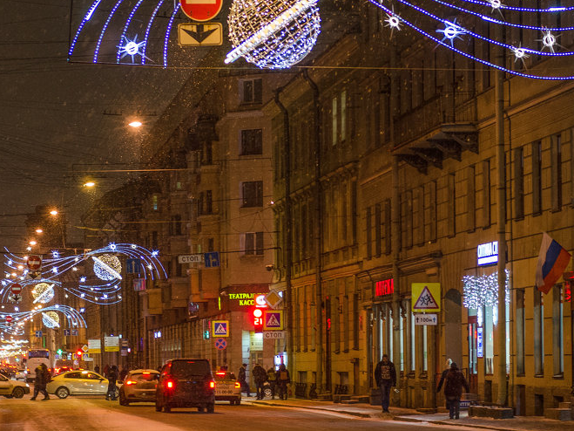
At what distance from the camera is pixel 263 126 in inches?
3100

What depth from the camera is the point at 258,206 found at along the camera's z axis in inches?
3063

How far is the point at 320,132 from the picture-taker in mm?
63332

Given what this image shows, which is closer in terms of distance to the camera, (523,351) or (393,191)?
(523,351)

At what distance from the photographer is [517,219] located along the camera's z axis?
41623 millimetres

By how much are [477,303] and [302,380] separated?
23.8m

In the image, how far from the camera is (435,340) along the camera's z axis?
4834 cm

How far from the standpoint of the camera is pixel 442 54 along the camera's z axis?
46.8 meters

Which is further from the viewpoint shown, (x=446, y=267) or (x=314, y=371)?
(x=314, y=371)

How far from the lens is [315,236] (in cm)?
5992

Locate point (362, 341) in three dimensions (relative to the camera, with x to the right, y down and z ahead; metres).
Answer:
(2.96, 4.91, 57.10)

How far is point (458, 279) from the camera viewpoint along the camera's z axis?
46.0 metres

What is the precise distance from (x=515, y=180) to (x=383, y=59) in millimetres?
12143

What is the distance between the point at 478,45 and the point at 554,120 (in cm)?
626

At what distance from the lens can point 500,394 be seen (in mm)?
37482

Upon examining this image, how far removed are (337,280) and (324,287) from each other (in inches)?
73.6

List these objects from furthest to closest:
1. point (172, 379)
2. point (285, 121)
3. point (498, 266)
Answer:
point (285, 121), point (172, 379), point (498, 266)

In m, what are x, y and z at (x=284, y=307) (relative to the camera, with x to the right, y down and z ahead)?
(-0.12, 4.37, 69.64)

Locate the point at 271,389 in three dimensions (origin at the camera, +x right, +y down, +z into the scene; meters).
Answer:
(-0.68, 7.55, 63.64)

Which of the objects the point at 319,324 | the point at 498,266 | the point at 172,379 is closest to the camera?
the point at 498,266

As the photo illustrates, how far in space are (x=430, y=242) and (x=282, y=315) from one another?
47.8 feet

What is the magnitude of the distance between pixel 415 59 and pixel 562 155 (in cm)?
1167

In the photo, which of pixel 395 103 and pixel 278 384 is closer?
pixel 395 103
